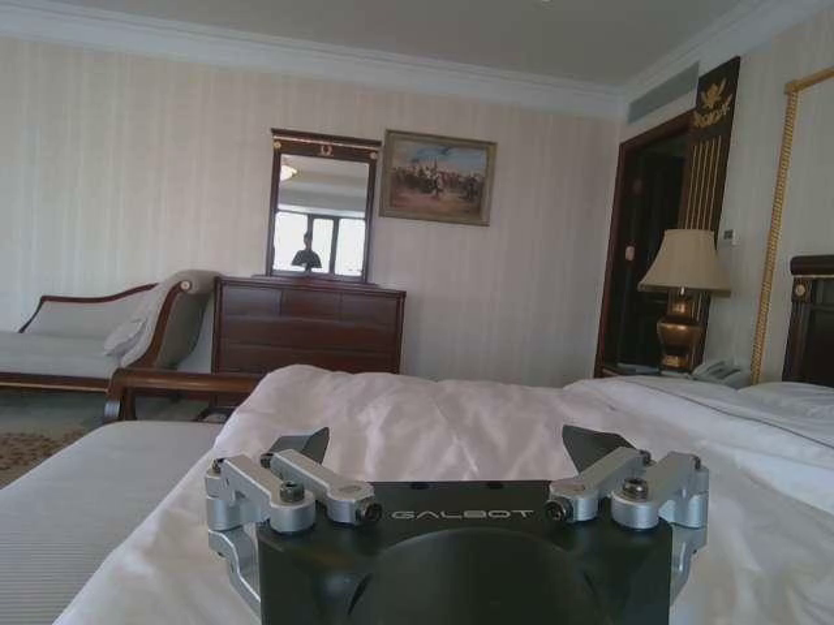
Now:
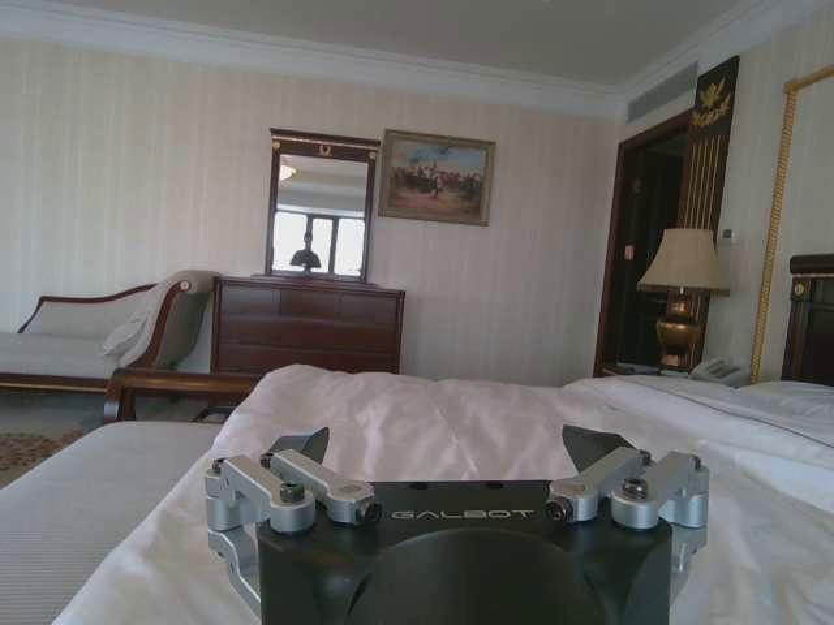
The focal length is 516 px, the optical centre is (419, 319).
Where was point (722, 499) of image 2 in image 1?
[722, 499]
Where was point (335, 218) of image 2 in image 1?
[336, 218]
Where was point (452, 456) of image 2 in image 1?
[453, 456]
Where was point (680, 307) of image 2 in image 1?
[681, 308]
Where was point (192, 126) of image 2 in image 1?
[193, 127]
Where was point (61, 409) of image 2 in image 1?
[62, 409]
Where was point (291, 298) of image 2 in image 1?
[291, 299]
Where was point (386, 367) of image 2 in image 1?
[386, 368]
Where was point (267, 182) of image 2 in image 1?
[268, 183]
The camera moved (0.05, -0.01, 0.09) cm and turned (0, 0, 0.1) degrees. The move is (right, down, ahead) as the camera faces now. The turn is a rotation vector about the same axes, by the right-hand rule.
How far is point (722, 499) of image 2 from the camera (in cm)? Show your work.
Same point in image 1: (722, 499)
Lens distortion: small
Without the rotation = (722, 499) rotated by (0, 0, -0.1) degrees = (722, 498)
Parallax in y = 498 - 499 = -1 px, too small to triangulate
Depth by eye ~ 87.3 cm
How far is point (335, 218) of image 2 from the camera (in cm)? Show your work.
Same point in image 1: (336, 218)
Lens distortion: small
Without the rotation = (336, 218) rotated by (0, 0, -0.1) degrees = (336, 218)
Parallax in x = 336 - 335 = 1 px, too small to triangulate
Depth by eye ~ 359.3 cm
